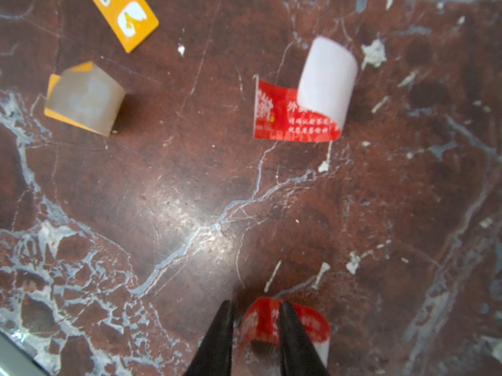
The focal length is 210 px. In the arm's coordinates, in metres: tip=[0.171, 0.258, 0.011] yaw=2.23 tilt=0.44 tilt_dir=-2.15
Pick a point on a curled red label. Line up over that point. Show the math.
Curled red label: pixel (311, 321)
Spot straight below the gripper: (257, 308)
Offset right in the picture: about 0.025 m
Offset up in the picture: about -0.004 m
Picture right, in the arm's axes = (cos(yaw), sin(yaw)) = (cos(2.23), sin(2.23)) = (-0.612, 0.790)
Picture up, in the arm's axes = (-sin(yaw), cos(yaw)) = (-0.790, -0.612)
Move = offset right * picture right + offset up * picture up = 0.025 * (-0.612, 0.790) + (-0.004) * (-0.790, -0.612) = (-0.012, 0.022) m
New position = tip + move = (0.171, 0.258) + (-0.012, 0.022) = (0.159, 0.280) m
Distance to move = sqrt((-0.012)^2 + 0.022^2) = 0.025 m
Lined up already (within 0.02 m)? 0.025 >= 0.02, so no
